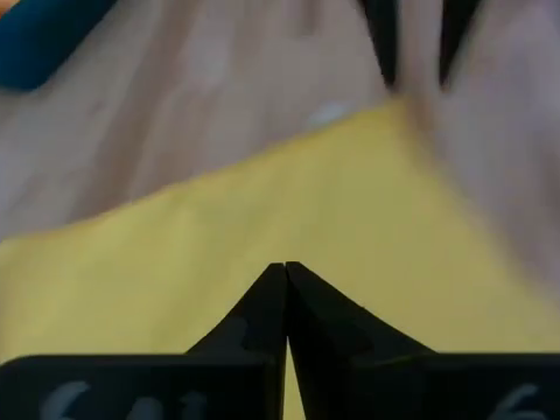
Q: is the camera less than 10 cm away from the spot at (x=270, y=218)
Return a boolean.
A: false
